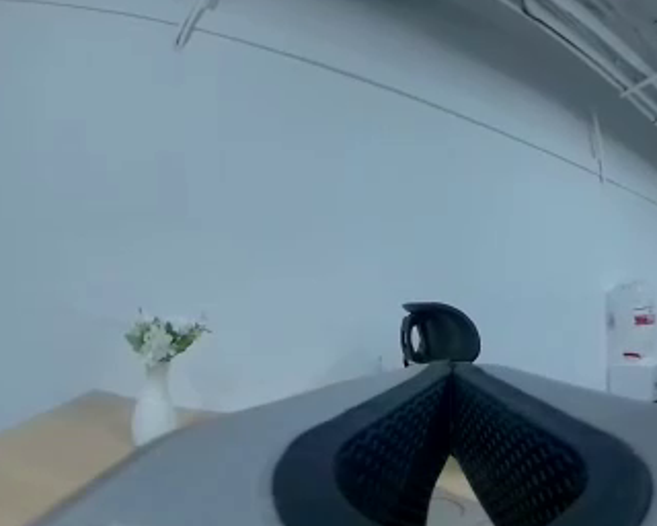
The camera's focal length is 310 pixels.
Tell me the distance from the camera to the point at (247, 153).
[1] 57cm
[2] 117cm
[2] 117cm
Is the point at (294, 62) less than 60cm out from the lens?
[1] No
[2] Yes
[1] No
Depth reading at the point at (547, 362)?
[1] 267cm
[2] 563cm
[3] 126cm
[3] 126cm
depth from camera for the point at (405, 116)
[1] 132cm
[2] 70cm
[1] 132cm
